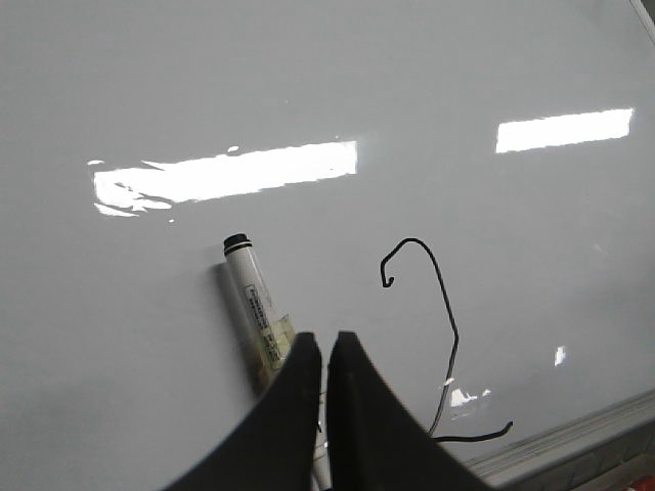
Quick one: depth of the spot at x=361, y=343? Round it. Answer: 30 cm.
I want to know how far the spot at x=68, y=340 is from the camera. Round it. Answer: 25 cm.
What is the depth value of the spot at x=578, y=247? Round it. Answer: 40 cm.
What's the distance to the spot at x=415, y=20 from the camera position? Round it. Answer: 43 cm.
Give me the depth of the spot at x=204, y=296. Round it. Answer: 28 cm.
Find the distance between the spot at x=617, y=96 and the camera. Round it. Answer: 51 cm.
